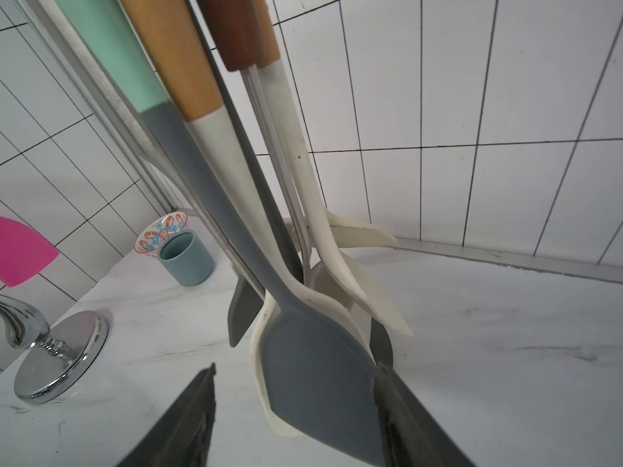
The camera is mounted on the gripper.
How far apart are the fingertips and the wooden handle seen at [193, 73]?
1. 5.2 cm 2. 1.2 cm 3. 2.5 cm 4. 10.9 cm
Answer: 4.
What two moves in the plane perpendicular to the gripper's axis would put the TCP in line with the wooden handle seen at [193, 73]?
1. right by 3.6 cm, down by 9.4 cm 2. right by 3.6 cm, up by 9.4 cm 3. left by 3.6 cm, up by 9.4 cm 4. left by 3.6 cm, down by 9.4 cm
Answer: 3.
